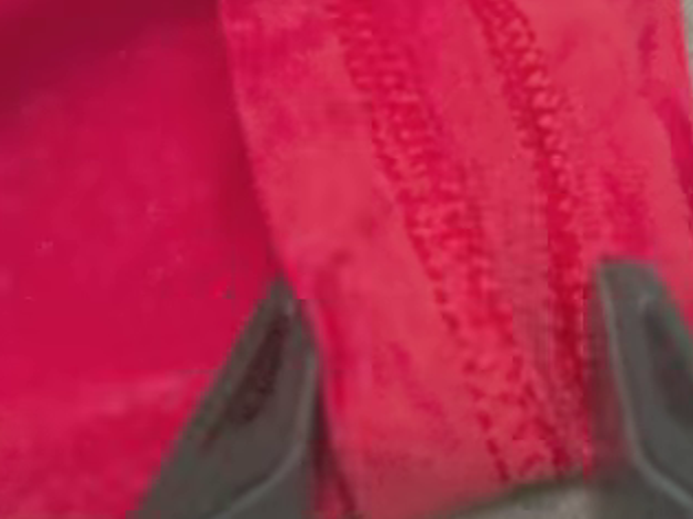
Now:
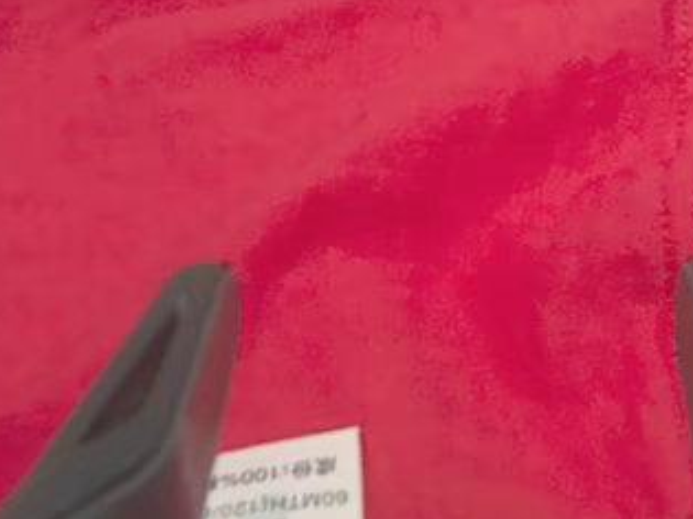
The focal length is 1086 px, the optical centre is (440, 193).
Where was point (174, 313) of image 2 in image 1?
on the gripper
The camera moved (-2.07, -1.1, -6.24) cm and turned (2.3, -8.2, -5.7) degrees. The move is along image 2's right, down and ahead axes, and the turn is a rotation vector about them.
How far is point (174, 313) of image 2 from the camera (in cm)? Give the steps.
Same point in image 1: it moves with the camera, so can't triangulate
Depth by eye ≈ 9.5 cm
